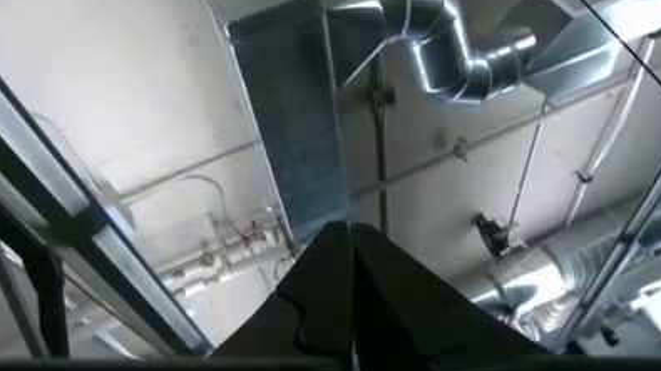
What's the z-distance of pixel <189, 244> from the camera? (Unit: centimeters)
Around 223.8 centimeters

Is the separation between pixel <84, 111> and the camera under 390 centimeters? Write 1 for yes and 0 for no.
1

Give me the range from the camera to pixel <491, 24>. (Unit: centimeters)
Around 199.8 centimeters

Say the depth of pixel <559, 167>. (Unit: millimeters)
Around 2844 millimeters

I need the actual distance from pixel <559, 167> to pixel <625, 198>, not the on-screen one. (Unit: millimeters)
Around 705 millimeters

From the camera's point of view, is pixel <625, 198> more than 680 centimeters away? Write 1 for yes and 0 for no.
0

